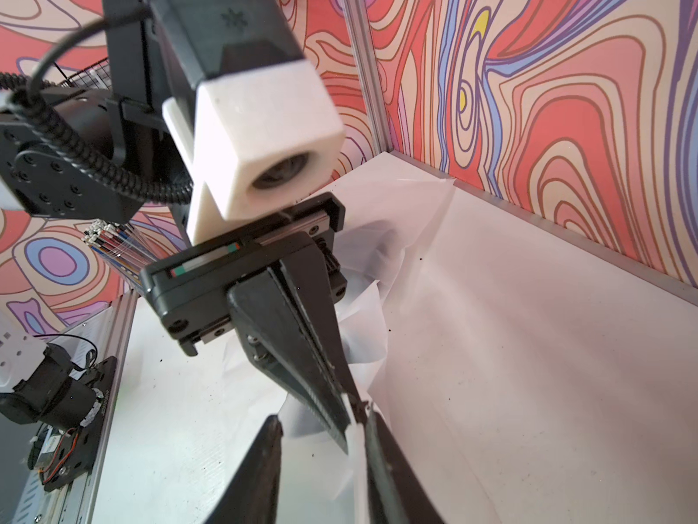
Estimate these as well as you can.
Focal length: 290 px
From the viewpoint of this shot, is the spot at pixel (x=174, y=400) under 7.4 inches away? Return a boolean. False
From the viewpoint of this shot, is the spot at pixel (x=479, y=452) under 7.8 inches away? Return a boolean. False
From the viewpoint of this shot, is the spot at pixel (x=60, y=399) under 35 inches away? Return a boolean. True
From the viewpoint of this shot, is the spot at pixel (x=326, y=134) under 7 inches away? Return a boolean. True
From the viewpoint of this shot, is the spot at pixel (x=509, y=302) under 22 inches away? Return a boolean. True
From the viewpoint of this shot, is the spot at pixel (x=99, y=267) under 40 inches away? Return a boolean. True
